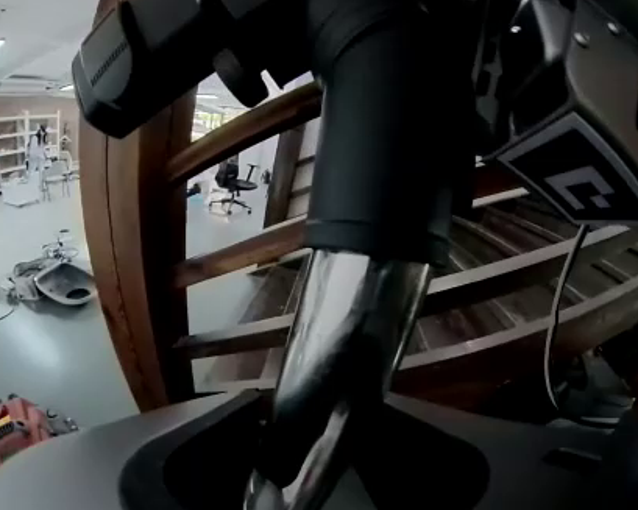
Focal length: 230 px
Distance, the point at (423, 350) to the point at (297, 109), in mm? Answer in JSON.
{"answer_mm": 675}
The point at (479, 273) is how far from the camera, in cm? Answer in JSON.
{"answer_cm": 39.2}
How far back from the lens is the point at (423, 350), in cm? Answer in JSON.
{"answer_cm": 63.5}
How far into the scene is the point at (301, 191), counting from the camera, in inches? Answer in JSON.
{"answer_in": 70.0}
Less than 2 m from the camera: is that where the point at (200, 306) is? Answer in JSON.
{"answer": true}
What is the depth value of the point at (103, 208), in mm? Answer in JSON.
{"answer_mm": 324}
